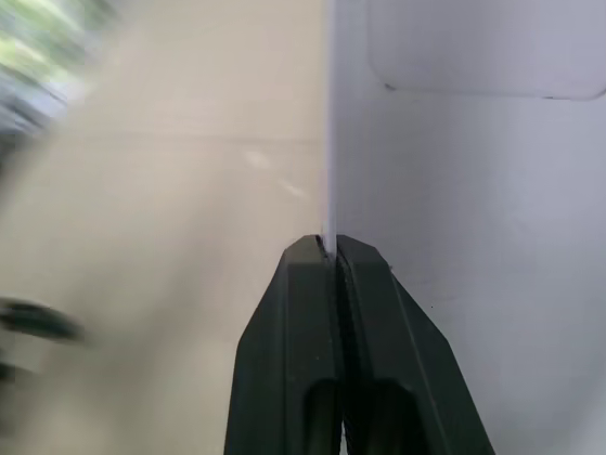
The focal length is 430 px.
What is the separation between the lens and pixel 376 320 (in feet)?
0.217

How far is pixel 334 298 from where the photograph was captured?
2.90 inches

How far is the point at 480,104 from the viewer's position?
12.8 centimetres

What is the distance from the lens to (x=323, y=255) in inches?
3.23

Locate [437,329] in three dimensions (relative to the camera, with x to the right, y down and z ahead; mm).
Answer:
(21, 16, 68)

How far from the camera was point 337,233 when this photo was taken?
101 millimetres

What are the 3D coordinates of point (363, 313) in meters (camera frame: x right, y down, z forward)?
(0.009, 0.013, 0.067)

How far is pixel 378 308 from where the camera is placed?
68mm

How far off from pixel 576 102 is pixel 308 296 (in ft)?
0.389

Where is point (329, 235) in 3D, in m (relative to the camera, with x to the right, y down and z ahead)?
(0.005, 0.002, 0.087)

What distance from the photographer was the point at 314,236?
0.298 feet

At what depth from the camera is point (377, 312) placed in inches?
2.64

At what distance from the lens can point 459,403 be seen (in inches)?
2.35
